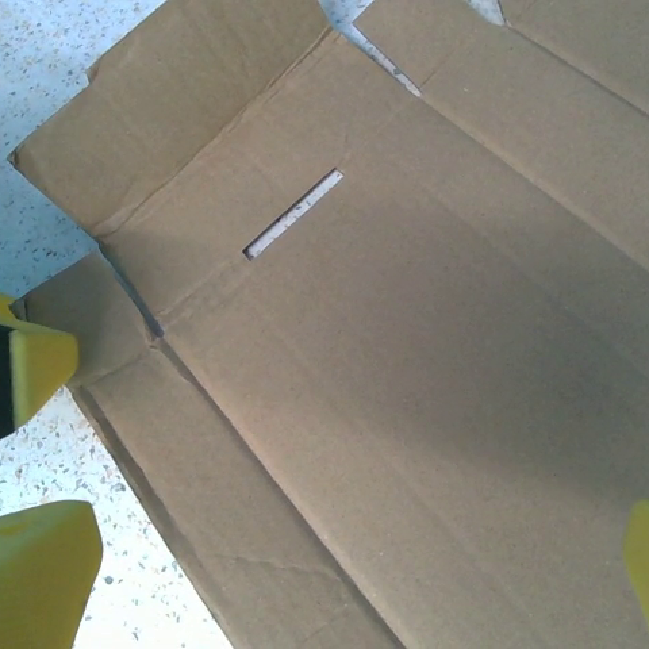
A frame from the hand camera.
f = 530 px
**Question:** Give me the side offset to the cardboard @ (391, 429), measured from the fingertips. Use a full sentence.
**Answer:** The horizontal offset in the image from the tool tip to the cardboard @ (391, 429) is 13 millimetres right.

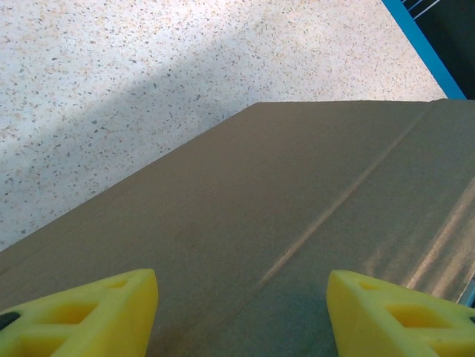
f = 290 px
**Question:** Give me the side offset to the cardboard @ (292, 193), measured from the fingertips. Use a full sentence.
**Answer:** The horizontal offset in the image from the tool tip to the cardboard @ (292, 193) is 25 millimetres right.

